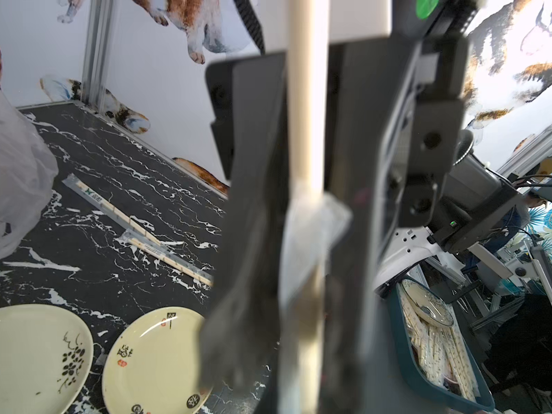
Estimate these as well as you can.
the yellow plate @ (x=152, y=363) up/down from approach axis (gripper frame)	Down: 0.26 m.
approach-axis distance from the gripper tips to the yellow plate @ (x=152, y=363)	0.14 m.
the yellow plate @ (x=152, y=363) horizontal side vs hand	Left.
